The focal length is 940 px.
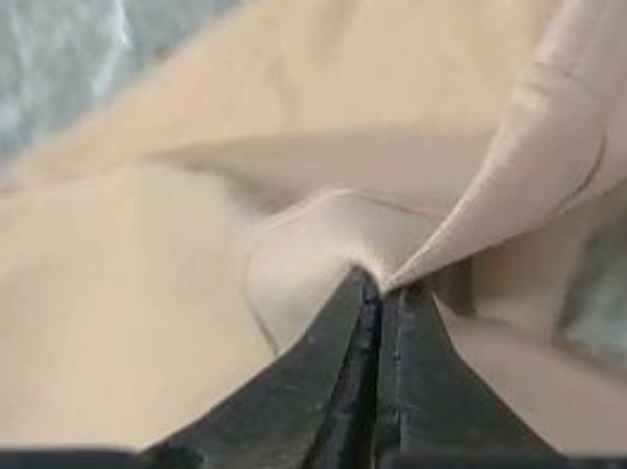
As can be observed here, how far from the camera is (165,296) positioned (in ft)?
1.436

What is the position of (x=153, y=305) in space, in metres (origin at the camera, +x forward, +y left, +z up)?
(0.442, 0.072, -0.032)

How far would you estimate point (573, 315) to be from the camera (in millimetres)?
406

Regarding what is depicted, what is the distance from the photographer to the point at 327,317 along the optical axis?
0.119 metres

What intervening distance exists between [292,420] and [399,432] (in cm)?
1.0

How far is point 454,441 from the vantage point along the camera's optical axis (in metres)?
0.080

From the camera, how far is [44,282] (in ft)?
1.607

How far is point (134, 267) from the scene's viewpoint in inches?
17.76

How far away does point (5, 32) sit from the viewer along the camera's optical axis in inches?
25.33

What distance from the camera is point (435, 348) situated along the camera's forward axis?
105 millimetres

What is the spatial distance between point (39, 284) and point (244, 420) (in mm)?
424

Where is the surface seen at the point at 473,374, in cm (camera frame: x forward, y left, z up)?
(9.7, -1.7, -1.4)

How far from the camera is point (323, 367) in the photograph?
101 millimetres

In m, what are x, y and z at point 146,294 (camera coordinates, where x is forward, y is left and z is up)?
(0.445, 0.075, -0.027)
